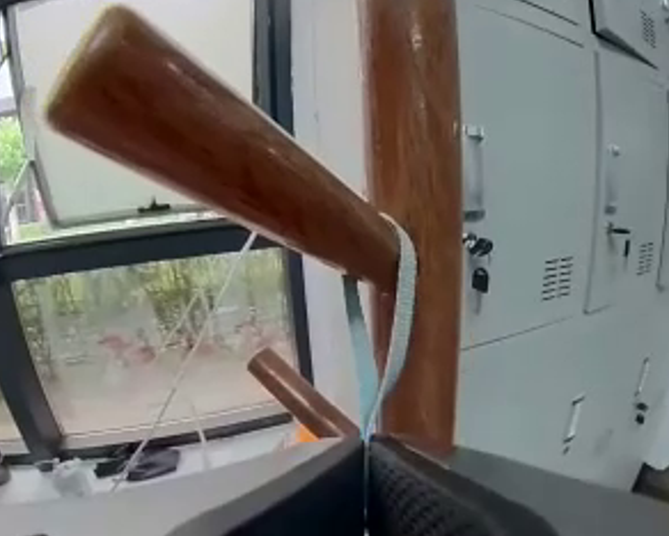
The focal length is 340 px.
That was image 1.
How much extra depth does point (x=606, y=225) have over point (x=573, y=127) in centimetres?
5.9
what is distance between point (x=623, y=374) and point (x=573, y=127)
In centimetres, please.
54.1
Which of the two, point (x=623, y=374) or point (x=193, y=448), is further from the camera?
point (x=193, y=448)
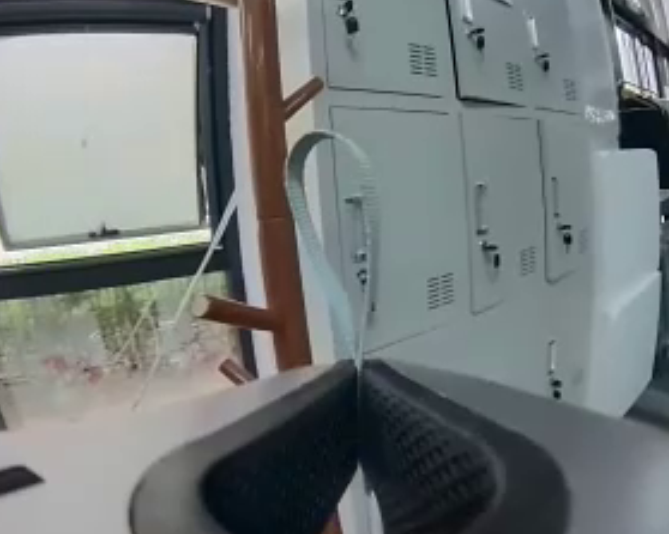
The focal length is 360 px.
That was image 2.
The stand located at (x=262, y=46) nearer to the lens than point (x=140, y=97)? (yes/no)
yes
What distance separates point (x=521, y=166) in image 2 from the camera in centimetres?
74.8
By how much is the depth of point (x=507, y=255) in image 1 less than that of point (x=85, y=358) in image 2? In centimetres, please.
75.7
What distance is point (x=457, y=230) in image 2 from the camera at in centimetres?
68.0
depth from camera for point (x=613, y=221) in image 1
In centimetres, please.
45.5
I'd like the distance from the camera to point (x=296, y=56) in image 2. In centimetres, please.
53.3
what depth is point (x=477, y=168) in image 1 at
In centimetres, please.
35.6
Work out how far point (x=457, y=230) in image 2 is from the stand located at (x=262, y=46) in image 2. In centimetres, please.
53.2
